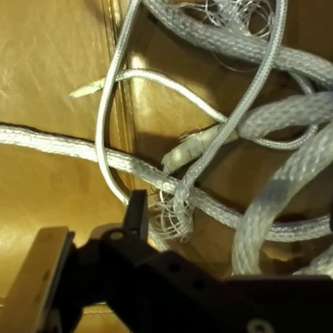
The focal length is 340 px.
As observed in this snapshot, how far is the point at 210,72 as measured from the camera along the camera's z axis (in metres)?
0.23

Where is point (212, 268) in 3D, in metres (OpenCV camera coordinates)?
(0.036, 0.080, 0.263)

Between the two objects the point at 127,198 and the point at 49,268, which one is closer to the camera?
the point at 49,268

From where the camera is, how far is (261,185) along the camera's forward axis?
9.44 inches

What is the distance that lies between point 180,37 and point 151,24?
0.82 inches

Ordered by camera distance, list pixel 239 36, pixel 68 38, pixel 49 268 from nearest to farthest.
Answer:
pixel 49 268 < pixel 239 36 < pixel 68 38

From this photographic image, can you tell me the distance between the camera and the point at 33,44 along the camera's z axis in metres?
0.24

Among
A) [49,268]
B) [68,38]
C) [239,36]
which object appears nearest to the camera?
[49,268]

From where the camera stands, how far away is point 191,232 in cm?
25.9

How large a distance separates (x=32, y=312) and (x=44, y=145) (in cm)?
18.6

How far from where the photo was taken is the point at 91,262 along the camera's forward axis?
110 millimetres

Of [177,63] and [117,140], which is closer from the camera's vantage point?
[177,63]

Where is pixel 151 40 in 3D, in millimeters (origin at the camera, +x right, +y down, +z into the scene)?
(-10, -84, 226)

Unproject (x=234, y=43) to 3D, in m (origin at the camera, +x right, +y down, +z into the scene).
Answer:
(0.043, -0.077, 0.212)

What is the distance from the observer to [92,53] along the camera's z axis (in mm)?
234

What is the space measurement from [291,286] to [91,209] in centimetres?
20.0

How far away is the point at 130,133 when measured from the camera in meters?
0.25

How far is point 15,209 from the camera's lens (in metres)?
0.28

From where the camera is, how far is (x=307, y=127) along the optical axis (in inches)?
8.68

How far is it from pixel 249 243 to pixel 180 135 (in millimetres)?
91

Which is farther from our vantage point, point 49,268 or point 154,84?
point 154,84

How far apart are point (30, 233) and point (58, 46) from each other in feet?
0.49

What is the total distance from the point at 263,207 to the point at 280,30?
0.11 meters
